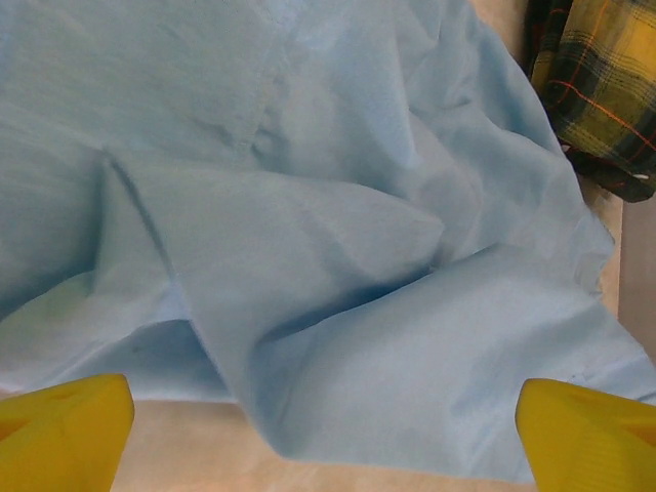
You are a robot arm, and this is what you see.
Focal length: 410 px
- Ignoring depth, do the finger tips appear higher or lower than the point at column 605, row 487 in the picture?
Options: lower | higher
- higher
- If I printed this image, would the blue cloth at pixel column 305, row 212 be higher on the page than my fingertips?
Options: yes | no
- yes
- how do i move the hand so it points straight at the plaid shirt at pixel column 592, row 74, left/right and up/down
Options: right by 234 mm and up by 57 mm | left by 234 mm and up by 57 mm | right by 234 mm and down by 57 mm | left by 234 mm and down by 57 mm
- right by 234 mm and up by 57 mm
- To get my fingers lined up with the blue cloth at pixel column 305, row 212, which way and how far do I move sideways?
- left by 9 mm
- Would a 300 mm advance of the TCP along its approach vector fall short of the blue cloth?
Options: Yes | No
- No
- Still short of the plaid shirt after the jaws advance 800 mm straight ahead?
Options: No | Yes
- No
